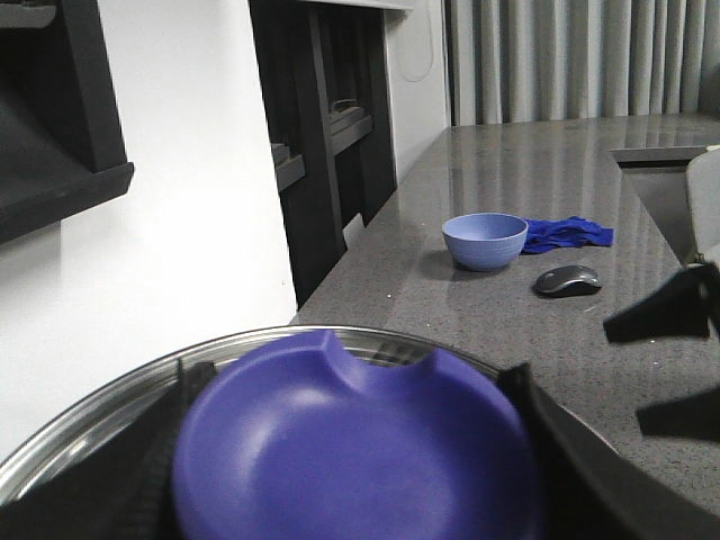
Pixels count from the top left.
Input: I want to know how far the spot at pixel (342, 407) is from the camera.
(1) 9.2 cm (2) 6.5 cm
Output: 1
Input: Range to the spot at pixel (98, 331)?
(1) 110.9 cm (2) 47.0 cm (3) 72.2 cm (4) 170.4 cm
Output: 2
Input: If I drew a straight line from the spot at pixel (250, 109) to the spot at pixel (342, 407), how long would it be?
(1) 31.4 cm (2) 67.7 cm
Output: 2
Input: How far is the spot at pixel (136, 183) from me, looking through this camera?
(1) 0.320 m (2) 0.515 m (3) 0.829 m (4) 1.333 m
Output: 2
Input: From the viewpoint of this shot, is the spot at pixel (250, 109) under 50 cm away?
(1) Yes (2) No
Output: 2
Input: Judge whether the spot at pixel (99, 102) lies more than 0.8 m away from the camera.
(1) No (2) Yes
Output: 1
